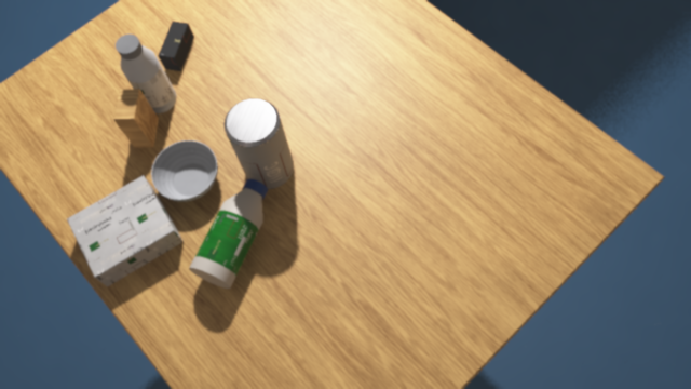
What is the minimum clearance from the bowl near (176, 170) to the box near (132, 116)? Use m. approx. 0.035 metres
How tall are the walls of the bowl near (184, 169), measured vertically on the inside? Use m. approx. 0.031 metres
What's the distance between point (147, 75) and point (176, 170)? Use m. approx. 0.129 metres
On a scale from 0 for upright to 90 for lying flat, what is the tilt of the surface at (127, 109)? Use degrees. approx. 90 deg
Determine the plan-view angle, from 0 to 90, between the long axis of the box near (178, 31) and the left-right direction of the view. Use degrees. approx. 77 deg
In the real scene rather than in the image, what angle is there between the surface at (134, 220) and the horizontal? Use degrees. approx. 0 deg
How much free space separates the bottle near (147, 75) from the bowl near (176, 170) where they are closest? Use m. approx. 0.077 metres
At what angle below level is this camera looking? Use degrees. approx. 65 deg
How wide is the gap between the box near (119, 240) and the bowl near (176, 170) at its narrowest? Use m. approx. 0.005 metres
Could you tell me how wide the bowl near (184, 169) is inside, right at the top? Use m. approx. 0.084 metres
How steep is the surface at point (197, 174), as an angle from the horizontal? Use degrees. approx. 0 deg
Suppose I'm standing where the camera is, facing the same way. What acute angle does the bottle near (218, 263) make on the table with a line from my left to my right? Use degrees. approx. 68 deg
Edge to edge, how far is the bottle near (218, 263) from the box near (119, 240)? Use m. approx. 0.037 metres
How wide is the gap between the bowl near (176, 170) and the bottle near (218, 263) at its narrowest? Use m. approx. 0.031 metres
